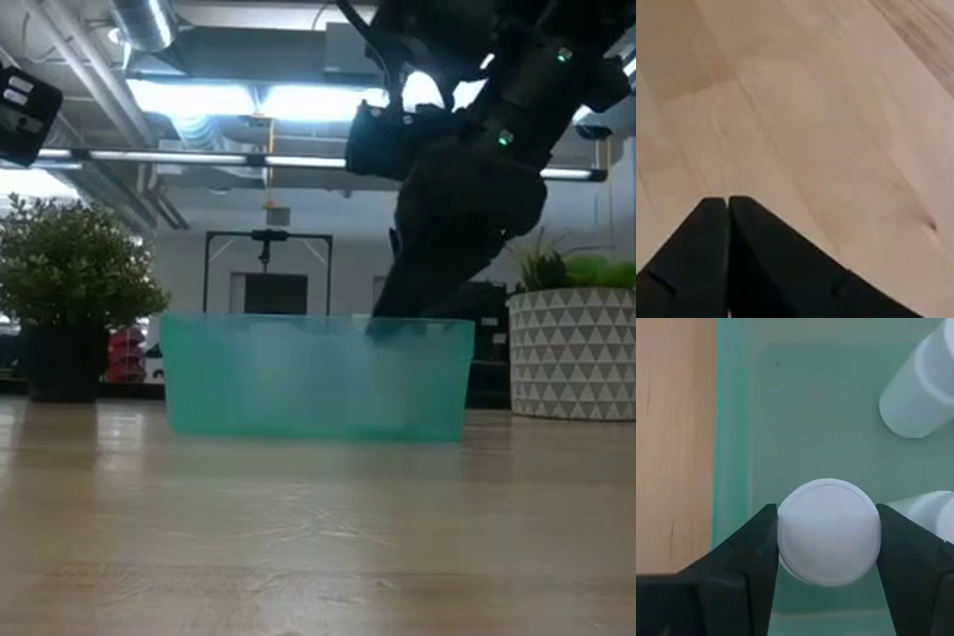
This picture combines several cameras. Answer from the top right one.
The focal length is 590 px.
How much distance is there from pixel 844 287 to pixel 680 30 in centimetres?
28.8

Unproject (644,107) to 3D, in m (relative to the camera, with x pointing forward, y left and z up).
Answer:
(0.302, 0.080, 0.027)

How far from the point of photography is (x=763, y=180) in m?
0.284

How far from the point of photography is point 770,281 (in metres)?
0.076

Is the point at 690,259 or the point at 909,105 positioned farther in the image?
the point at 909,105

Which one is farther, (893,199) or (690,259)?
(893,199)

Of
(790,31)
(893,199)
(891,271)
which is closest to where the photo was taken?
(891,271)

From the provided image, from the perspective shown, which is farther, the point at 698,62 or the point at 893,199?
the point at 698,62

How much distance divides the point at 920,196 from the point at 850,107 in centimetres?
5.8

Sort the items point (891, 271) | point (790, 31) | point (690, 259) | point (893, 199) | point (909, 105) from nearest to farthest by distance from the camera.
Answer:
point (690, 259) → point (891, 271) → point (893, 199) → point (909, 105) → point (790, 31)

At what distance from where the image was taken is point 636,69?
317 millimetres

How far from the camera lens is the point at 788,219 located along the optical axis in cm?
27.3

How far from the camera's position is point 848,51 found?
335mm

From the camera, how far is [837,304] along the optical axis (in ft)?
0.227

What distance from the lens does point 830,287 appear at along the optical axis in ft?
0.240

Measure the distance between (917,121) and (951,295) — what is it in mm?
89

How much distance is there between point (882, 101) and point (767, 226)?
0.233m

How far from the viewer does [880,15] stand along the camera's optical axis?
1.159ft

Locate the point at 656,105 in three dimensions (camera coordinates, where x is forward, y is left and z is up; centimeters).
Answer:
(30.4, 7.3, 2.8)

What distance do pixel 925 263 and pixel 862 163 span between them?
0.054 metres

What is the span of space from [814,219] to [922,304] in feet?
0.180

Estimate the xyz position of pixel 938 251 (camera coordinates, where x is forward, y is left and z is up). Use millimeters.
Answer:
(270, -58, -39)

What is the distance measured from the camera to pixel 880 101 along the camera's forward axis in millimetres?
316
